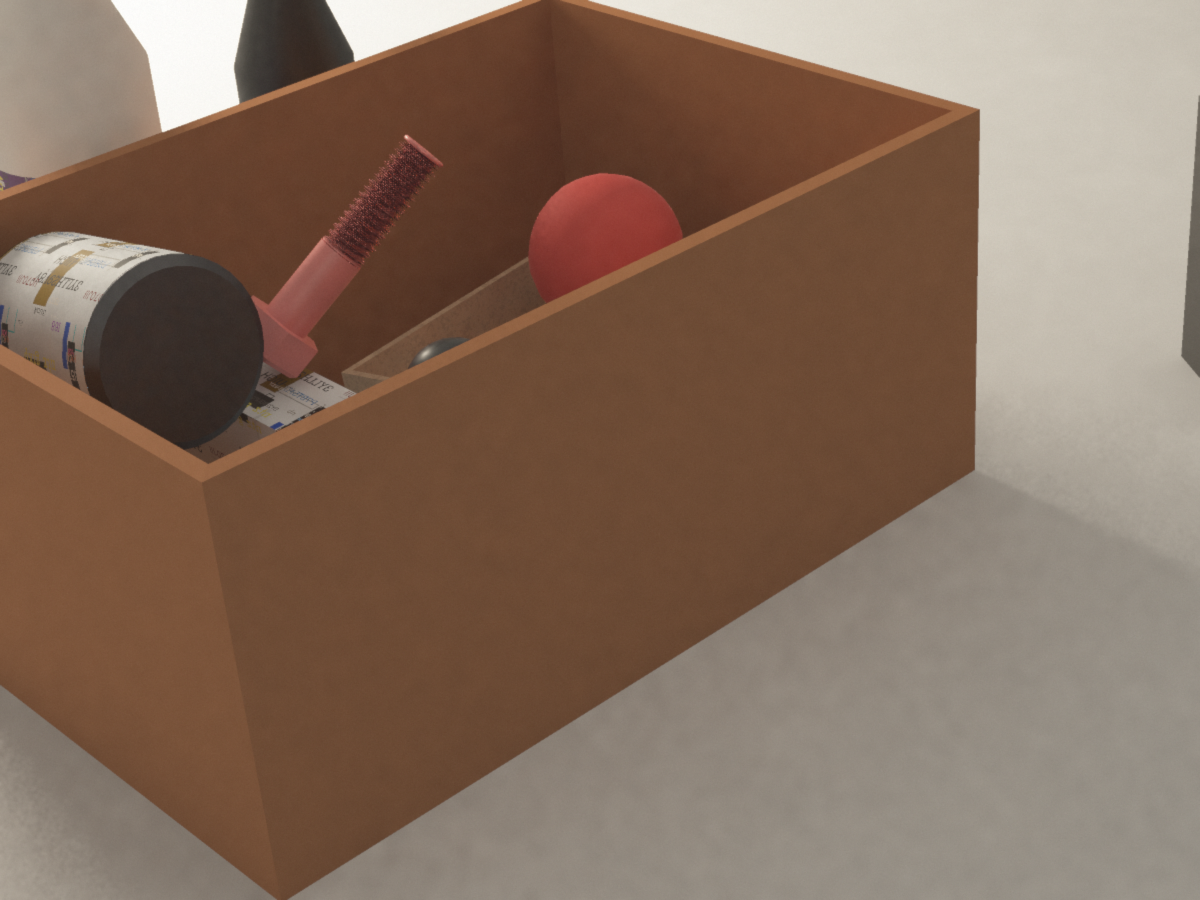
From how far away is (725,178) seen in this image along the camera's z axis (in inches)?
39.85

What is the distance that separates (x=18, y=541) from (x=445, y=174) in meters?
0.318

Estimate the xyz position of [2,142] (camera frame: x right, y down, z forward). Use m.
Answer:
(-0.258, -0.133, 0.955)

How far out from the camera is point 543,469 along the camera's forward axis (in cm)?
78.3

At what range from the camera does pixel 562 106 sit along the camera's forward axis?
108.0cm

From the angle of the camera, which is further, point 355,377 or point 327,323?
point 327,323

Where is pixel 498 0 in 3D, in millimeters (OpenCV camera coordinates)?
(-73, -323, 1585)

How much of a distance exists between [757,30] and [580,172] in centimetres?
44.2

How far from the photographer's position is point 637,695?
2.795 ft

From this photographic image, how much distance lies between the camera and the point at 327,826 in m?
0.766

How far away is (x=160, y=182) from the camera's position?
0.936 m

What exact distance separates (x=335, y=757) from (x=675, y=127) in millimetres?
389

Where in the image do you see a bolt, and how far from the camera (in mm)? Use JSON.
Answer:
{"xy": [338, 260], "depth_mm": 871}

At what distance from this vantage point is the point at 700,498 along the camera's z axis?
33.47 inches

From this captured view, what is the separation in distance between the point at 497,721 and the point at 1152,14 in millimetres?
859

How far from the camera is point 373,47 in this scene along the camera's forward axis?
4.977ft

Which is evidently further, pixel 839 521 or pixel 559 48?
pixel 559 48

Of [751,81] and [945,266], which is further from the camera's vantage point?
[751,81]
